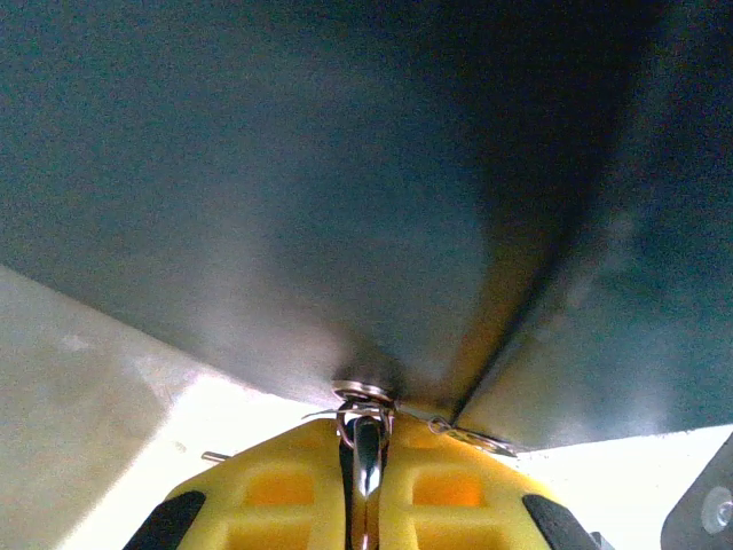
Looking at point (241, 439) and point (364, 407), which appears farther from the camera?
point (241, 439)

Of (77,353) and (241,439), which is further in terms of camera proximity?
(241,439)

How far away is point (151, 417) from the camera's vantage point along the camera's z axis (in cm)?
9.8

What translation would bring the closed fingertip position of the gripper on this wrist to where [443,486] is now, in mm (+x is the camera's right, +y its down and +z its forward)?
(13, -1, -23)

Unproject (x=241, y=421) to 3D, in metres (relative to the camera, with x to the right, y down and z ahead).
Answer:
(-0.037, 0.045, 0.142)

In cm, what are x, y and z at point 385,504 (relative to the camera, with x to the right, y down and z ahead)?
(0.4, 3.1, 6.1)

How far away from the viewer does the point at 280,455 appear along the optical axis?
0.242ft

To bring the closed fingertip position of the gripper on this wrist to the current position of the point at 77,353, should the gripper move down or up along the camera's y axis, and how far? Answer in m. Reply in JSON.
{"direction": "up", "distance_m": 0.022}

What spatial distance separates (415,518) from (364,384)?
0.086ft

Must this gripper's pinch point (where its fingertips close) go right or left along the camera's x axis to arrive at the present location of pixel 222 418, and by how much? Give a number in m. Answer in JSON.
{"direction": "left", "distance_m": 0.040}

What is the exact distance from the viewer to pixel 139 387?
0.302 feet

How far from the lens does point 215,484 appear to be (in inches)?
2.57

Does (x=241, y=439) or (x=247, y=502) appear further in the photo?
(x=241, y=439)

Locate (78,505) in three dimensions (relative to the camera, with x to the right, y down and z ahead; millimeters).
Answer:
(-51, 42, 82)

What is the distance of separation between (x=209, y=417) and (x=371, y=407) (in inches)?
2.46

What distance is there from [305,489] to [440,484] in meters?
0.02

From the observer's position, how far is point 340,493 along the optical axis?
63 mm

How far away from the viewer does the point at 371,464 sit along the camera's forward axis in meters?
0.07

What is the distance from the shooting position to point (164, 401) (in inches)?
3.99

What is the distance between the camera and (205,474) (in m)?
0.07

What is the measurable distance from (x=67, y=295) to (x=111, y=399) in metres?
0.03

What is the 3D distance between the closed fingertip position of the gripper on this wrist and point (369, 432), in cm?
2.1

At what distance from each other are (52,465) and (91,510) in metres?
0.02

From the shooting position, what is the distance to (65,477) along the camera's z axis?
0.254 feet

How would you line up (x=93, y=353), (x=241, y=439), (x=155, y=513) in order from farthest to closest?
(x=241, y=439) → (x=93, y=353) → (x=155, y=513)

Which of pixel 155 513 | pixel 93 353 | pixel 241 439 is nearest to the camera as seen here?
pixel 155 513
